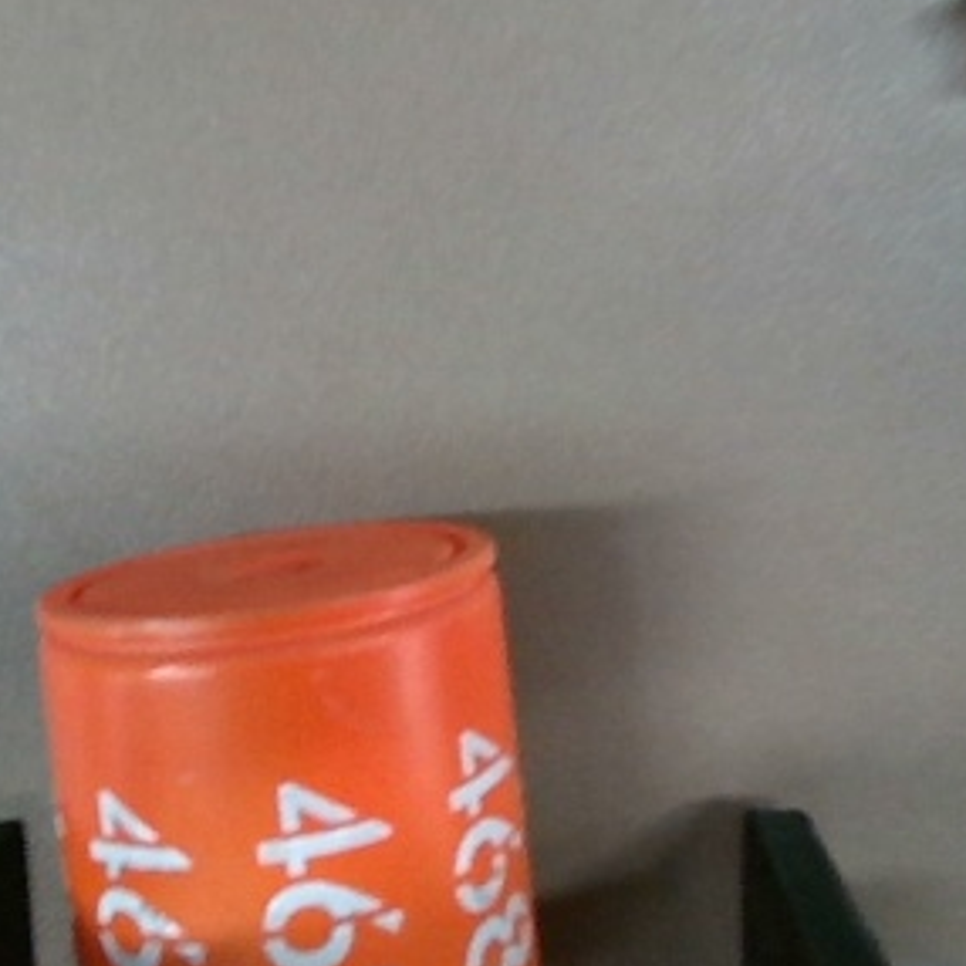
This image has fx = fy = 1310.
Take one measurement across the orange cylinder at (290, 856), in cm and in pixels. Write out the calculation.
Physical size ≈ 4.3 cm
Edges: (68, 881), (521, 831)
Size in pixels = √((521 - 68)² + (881 - 831)²) = 456 px
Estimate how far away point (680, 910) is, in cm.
15.4
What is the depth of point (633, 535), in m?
0.15
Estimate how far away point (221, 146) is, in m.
0.15
